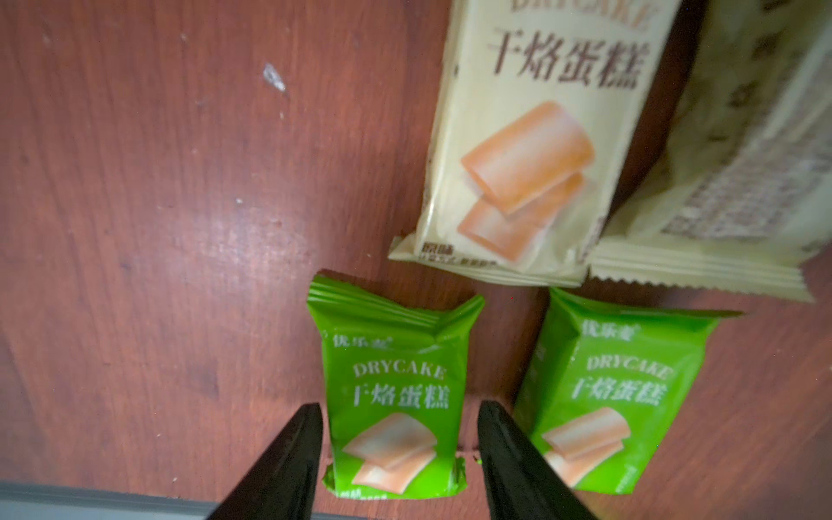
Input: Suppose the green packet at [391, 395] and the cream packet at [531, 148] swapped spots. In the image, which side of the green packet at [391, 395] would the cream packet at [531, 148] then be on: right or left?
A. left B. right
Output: A
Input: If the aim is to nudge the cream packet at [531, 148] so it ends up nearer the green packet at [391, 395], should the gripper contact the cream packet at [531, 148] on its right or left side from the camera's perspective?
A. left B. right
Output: B
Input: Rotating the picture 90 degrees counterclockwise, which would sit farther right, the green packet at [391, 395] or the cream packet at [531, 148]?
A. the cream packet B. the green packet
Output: B
